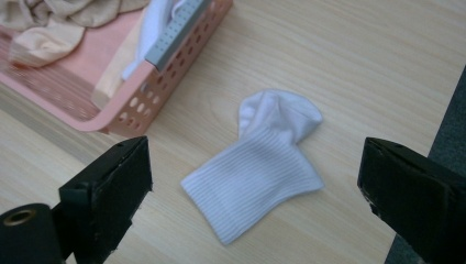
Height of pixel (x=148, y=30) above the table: 5.1 cm.
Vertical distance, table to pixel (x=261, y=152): 2.2 cm.
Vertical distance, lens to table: 23.4 cm.
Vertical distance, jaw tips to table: 12.3 cm.
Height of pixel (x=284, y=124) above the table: 2.7 cm.
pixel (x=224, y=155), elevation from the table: 1.9 cm.
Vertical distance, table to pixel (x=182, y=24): 8.3 cm.
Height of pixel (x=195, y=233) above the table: 0.0 cm.
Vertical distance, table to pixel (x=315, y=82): 0.0 cm.
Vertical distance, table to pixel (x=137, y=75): 8.3 cm.
